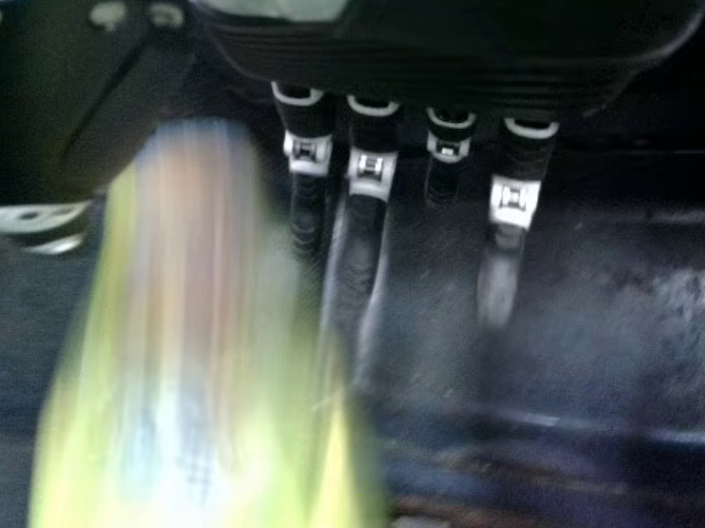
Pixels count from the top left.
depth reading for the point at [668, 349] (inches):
10
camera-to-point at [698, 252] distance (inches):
9
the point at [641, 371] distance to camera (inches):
10
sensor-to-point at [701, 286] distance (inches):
9
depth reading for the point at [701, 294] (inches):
9
